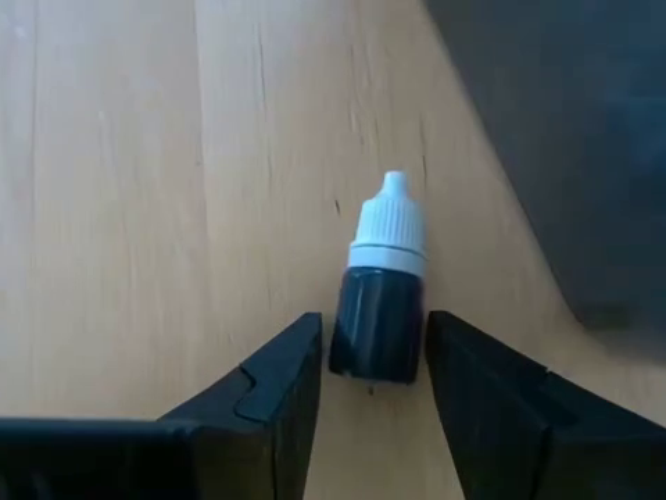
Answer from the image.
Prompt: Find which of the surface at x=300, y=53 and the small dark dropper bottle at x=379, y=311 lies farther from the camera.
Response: I think the surface at x=300, y=53.

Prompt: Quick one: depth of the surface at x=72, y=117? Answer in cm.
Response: Around 11.5 cm.

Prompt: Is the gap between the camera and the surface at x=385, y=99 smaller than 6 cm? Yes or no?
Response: No.

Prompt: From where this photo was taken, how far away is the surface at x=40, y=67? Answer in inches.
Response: Looks like 4.7 in.

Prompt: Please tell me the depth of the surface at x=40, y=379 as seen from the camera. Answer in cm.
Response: Around 10.0 cm.

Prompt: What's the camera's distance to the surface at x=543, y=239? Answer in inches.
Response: Estimated at 4.1 in.

